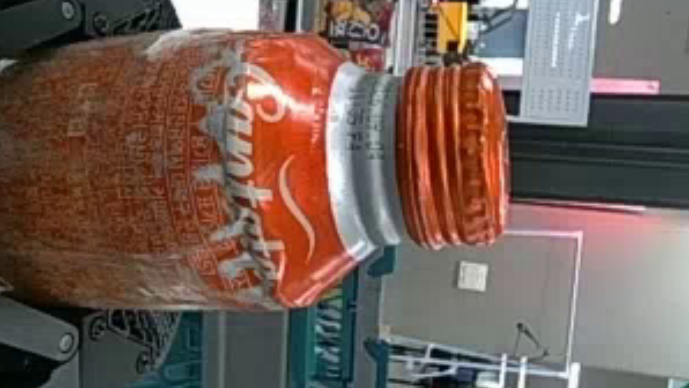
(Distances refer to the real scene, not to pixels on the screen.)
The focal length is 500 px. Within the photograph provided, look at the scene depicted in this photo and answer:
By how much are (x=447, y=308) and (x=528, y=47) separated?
1312 millimetres

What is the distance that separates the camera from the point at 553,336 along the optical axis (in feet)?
7.179

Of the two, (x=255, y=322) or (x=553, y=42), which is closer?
(x=255, y=322)

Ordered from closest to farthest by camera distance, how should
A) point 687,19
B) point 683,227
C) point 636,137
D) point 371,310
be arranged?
1. point 371,310
2. point 636,137
3. point 683,227
4. point 687,19

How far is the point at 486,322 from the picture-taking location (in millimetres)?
2267

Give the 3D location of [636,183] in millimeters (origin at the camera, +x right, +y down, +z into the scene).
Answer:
(865, -30, 1422)

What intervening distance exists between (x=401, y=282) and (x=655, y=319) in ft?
3.635

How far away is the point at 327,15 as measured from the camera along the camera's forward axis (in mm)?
1478

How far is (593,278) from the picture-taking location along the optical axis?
212.3 cm

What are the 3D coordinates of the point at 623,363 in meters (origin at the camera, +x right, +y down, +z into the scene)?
(1.220, 0.744, 2.131)

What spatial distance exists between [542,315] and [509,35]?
676.9 cm

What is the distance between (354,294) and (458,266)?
1799 mm

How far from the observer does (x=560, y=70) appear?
4.591 feet

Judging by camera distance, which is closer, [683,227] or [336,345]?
[336,345]

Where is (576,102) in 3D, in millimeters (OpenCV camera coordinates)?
(676, -265, 1404)

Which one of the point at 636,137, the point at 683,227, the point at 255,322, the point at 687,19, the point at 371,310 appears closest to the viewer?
the point at 255,322

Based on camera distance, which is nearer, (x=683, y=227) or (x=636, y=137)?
(x=636, y=137)

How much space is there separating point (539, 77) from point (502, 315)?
122.4 cm

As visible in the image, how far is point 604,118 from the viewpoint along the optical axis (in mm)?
1425

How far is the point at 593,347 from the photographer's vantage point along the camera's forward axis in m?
2.155

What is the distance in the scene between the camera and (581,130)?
1412mm

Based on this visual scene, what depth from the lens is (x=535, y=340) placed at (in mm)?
2189

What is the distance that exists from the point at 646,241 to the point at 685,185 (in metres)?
0.757
